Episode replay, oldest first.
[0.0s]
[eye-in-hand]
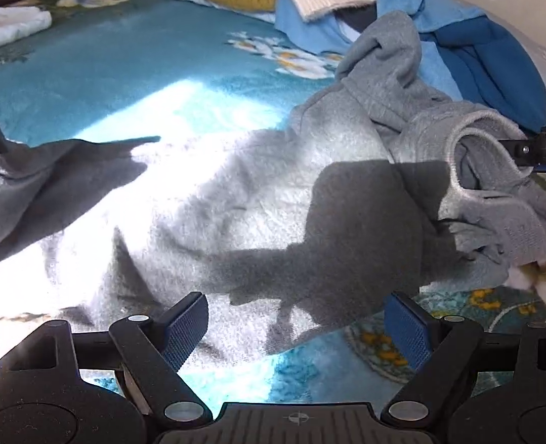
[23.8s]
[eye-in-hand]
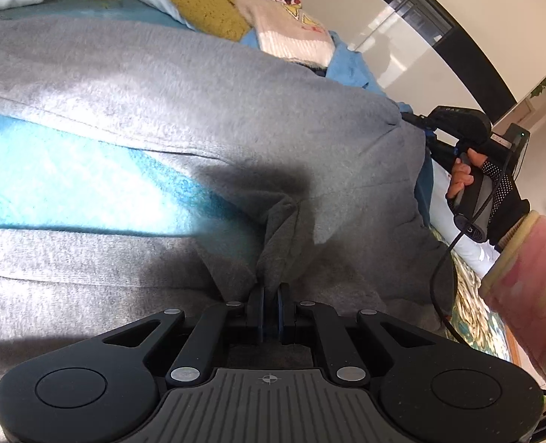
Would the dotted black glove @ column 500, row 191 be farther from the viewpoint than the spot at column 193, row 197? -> yes
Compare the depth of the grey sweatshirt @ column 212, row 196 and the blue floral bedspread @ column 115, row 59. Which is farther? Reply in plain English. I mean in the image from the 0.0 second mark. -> My answer is the blue floral bedspread.
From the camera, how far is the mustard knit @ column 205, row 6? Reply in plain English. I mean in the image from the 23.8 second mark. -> Looks like 15.5 inches.
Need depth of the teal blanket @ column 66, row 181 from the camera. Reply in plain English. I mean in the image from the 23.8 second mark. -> The camera is 5.4 inches from the teal blanket @ column 66, row 181.
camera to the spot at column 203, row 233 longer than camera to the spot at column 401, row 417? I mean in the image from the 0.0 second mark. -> yes
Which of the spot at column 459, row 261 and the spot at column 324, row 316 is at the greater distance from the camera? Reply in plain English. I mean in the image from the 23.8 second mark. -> The spot at column 459, row 261 is the more distant one.
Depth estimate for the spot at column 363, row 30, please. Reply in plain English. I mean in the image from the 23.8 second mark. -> I'd say 54.9 inches.
